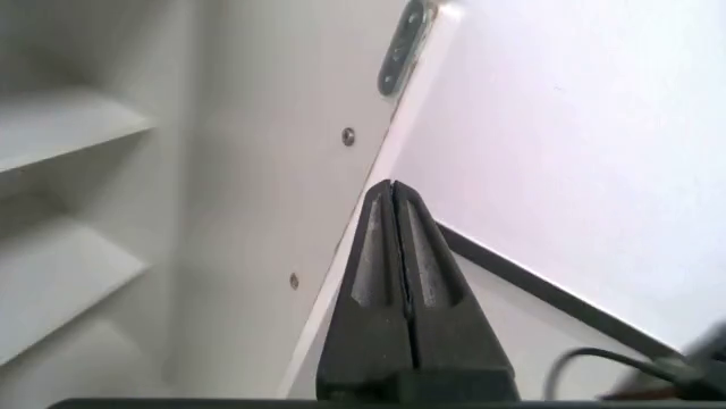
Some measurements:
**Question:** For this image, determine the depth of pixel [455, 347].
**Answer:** Close to 63 mm.

